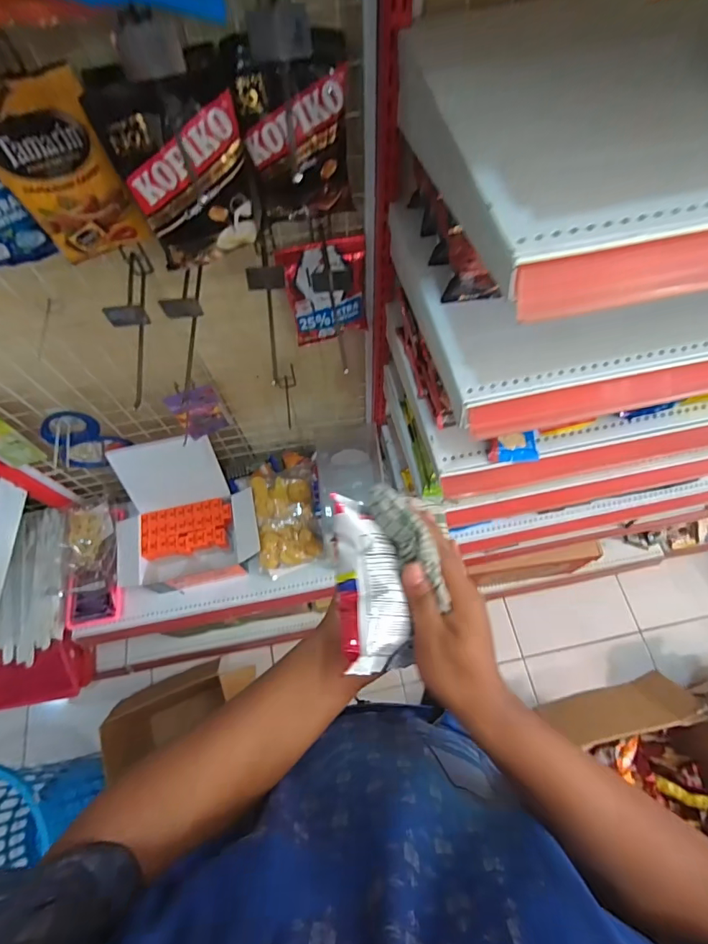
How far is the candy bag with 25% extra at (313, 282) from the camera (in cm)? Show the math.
Endpoints: (312, 242), (331, 338)
Physical size ≈ 16.1 cm
Size in pixels = √((331 - 312)² + (338 - 242)²) = 98 px
Focal length ≈ 450 px
Depth = focal length × physical size / size in pixels = 450 × 16.1 / 98 = 73.9 cm
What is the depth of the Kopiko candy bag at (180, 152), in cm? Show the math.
Endpoints: (107, 67), (187, 266)
Physical size ≈ 23.8 cm
Size in pixels = √((187 - 107)² + (266 - 67)²) = 214 px
Depth = focal length × physical size / size in pixels = 450 × 23.8 / 214 = 50.0 cm
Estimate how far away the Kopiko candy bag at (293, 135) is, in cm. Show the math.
Endpoints: (311, 28), (311, 216)
Physical size ≈ 21.8 cm
Size in pixels = 216 - 28 = 188 px
Depth = focal length × physical size / size in pixels = 450 × 21.8 / 188 = 52.2 cm
